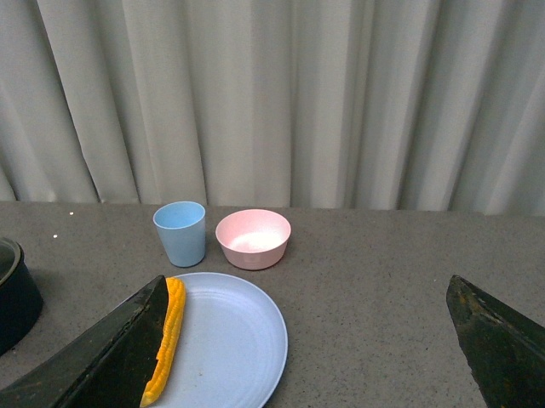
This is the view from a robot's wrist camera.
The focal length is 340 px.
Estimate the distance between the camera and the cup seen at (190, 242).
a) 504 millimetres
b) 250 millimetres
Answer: a) 504 millimetres
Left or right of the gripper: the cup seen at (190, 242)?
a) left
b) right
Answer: a) left
